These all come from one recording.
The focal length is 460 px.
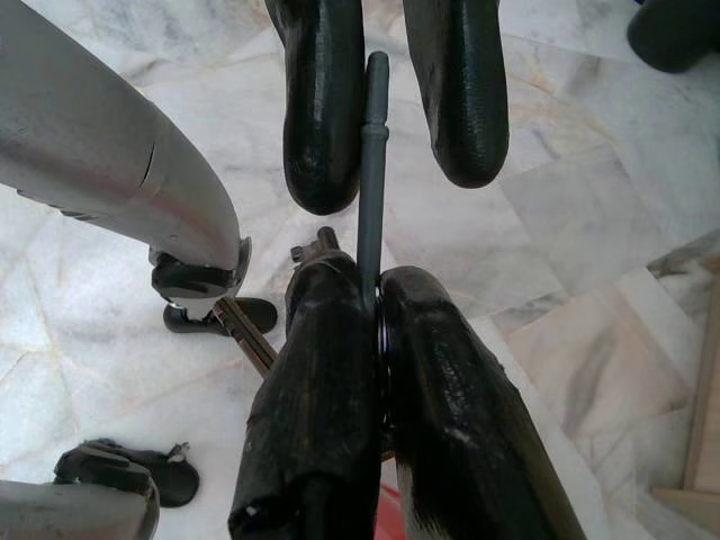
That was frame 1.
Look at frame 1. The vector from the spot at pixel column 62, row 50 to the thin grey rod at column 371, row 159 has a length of 22 cm.
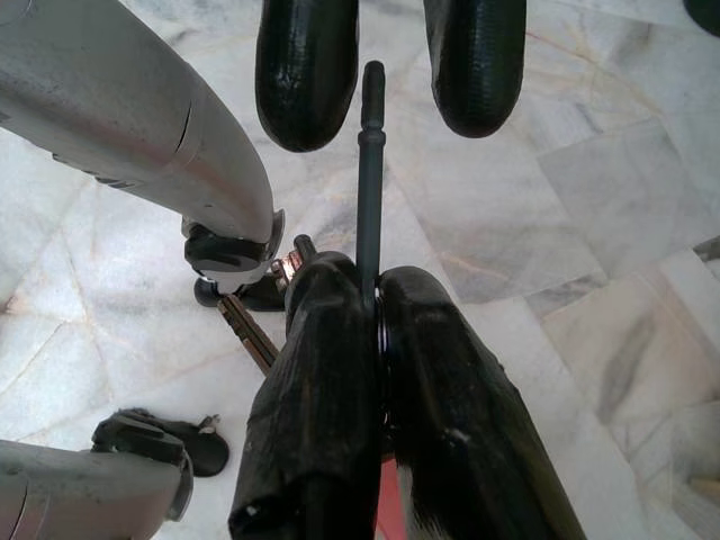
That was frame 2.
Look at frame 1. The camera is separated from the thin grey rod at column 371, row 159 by 10 cm.
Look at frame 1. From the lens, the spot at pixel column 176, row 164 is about 31 cm away.
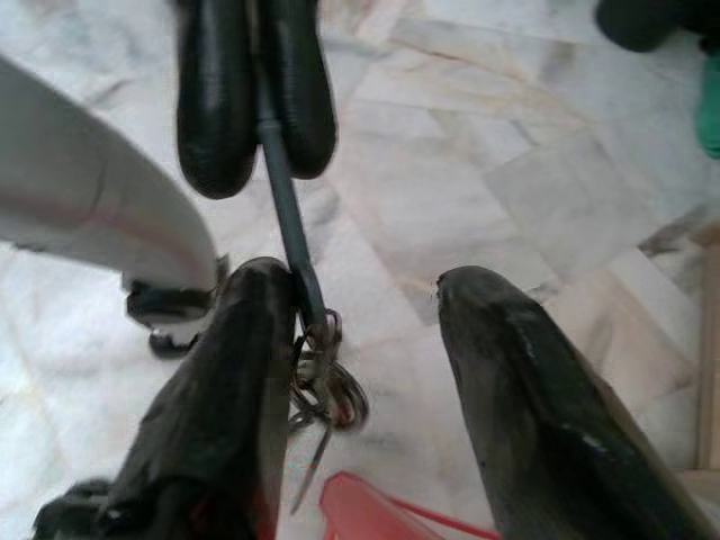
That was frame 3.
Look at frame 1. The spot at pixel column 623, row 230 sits 102 cm from the camera.
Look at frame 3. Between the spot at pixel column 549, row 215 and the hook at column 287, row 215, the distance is 101 cm.
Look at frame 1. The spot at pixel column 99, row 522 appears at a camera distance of 32 cm.
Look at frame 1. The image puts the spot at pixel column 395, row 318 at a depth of 8 cm.
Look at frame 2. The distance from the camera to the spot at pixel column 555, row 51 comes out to 108 cm.
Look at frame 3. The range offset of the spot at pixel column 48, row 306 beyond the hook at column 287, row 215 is 66 cm.
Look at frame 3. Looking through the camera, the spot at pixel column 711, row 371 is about 85 cm away.
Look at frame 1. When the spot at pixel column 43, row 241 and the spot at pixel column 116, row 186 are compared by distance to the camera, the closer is the spot at pixel column 116, row 186.
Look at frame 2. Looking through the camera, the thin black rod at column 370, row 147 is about 10 cm away.
